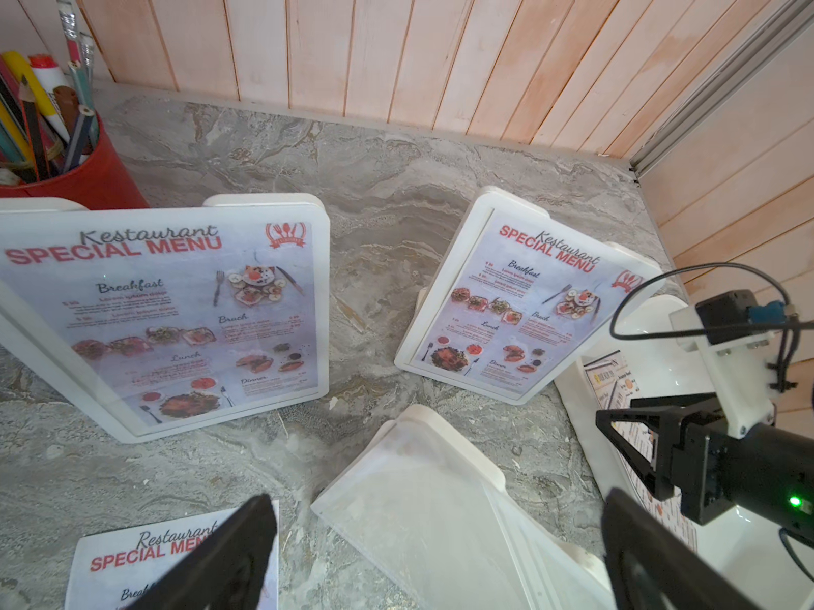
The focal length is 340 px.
If this photo were printed as a transparency, would the red pencil cup located at column 97, row 185 appear on the left or right when viewed face-up?

Left.

Suppose the white plastic menu holder located at column 165, row 312 moved straight down the image without any sideways drift. Would it end up in the right half of the frame?

No.

Which side edge of the frame is the white plastic menu holder located at column 165, row 312 closest to: right or left?

Left.

